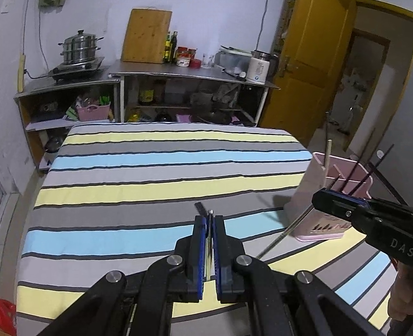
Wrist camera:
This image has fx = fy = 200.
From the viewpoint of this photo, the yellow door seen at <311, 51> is 50.0 inches away.
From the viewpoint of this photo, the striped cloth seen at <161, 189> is 14.4 inches away.
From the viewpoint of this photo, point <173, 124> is 22.9 inches away.
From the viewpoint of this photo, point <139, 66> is 44.4 inches away.
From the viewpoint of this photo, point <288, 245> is 12.2 inches away.
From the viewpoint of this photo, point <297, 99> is 61.3 inches away.
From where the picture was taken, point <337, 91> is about 108.7 inches away.
